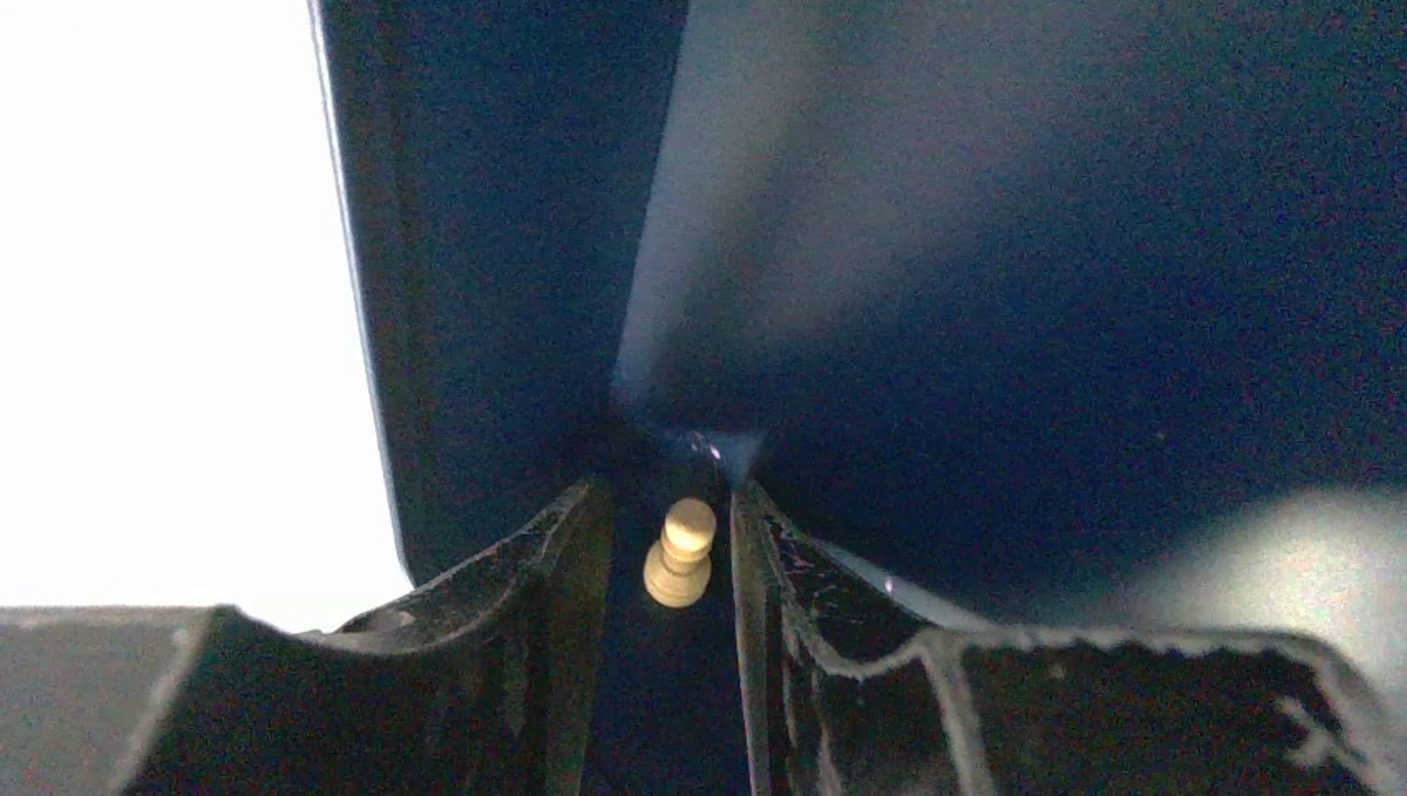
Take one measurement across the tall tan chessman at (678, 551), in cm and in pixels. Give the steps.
Real size ~ 1.2 cm
Edge pixels: (656, 544), (708, 561)
Size in pixels = sqrt((708 - 656)**2 + (561 - 544)**2) = 55 px
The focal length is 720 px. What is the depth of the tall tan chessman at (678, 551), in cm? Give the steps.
Depth = focal length * real size / size in pixels = 720 * 1.2 / 55 = 15.7 cm
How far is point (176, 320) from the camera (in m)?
0.205
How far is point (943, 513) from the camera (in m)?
0.118
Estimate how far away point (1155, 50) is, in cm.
7.1
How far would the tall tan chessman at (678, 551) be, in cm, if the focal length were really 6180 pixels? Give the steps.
Depth = focal length * real size / size in pixels = 6180 * 1.2 / 55 = 134.8 cm
